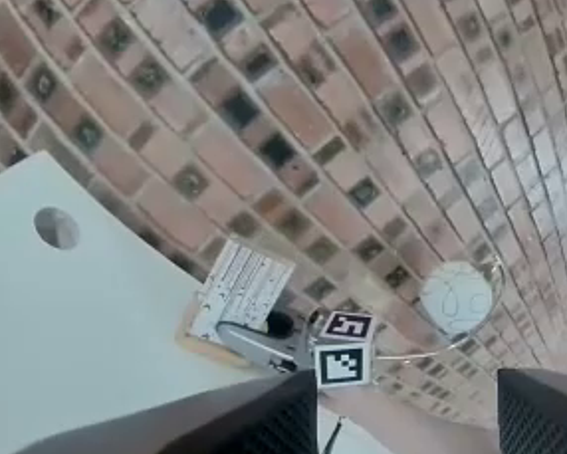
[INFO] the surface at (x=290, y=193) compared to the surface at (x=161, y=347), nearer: The surface at (x=161, y=347)
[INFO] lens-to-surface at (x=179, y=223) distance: 48.4 cm
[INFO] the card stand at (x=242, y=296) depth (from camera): 38.4 cm
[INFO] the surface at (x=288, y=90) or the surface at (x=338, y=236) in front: The surface at (x=288, y=90)
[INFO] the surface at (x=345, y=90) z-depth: 40.4 cm
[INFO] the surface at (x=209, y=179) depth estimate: 45.6 cm
